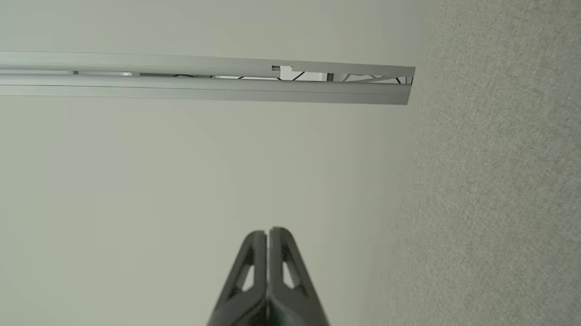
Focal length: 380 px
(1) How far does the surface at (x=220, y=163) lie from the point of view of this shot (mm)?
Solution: 732 mm
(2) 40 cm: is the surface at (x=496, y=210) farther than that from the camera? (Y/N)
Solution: N
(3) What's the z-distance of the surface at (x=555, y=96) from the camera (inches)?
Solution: 7.3 in
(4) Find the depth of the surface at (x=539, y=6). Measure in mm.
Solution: 203 mm
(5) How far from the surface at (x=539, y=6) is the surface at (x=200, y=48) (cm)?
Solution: 54.7 cm
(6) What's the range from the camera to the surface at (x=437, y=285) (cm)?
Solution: 27.7 cm
